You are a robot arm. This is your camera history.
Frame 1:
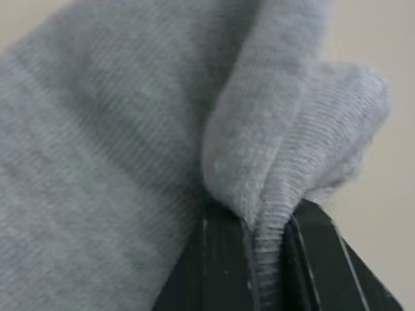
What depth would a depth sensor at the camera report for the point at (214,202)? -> 79 mm.
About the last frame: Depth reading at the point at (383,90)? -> 95 mm.
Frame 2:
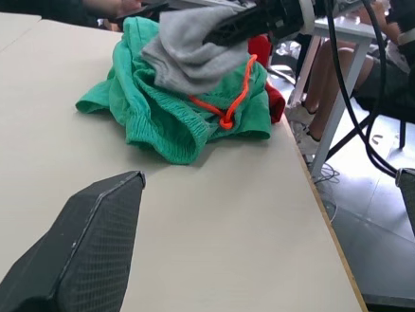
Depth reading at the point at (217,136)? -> 411 mm.
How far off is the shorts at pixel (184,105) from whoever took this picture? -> 390 mm.
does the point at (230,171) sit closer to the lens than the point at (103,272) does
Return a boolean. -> False
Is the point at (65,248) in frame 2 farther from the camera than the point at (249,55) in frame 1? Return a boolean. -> False
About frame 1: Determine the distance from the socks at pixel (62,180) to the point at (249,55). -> 42 mm.
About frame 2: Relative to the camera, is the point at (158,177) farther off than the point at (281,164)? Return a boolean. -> False
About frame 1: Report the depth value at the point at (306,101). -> 83 mm.
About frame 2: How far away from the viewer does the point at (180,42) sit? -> 389 mm.
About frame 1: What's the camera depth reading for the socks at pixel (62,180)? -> 87 mm.
